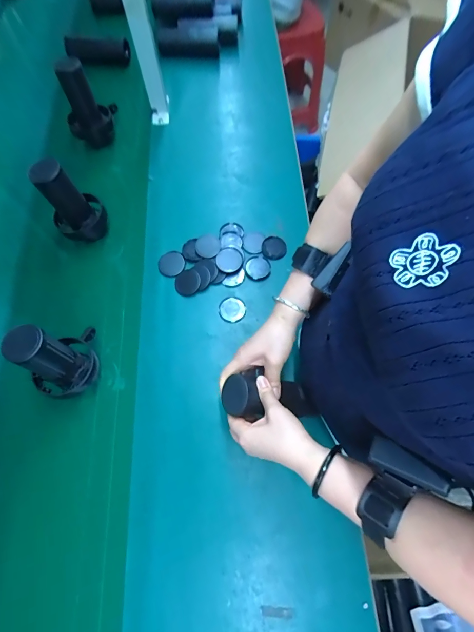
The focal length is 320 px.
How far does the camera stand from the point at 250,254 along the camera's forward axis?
642mm

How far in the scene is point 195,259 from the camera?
2.092 ft

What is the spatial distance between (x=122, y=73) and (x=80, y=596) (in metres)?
1.364

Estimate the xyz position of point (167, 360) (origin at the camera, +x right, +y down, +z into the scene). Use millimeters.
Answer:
(-123, 80, 567)

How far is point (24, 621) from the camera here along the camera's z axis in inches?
19.40

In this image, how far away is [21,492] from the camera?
1.877ft

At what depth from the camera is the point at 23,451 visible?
0.589 m

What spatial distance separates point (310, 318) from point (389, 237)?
234 mm

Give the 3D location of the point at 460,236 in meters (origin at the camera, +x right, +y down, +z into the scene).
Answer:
(0.132, -0.047, 0.189)

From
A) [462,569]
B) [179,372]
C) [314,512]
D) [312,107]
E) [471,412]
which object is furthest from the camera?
[312,107]

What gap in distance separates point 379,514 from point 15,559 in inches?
23.48

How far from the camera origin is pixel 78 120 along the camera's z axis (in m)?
0.707

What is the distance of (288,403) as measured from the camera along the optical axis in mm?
488

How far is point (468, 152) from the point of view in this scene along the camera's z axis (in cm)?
18.8

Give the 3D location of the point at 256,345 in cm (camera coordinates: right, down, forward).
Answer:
(2.7, 4.0, 43.1)

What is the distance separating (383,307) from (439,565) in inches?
8.75

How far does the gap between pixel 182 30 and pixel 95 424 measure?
3.727 feet

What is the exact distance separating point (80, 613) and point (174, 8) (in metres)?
1.434

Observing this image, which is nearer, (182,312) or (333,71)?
(182,312)

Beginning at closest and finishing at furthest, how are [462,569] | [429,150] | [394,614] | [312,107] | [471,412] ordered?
[471,412]
[429,150]
[462,569]
[394,614]
[312,107]

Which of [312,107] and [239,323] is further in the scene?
[312,107]

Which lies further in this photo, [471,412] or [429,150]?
[429,150]

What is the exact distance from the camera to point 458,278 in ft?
0.606
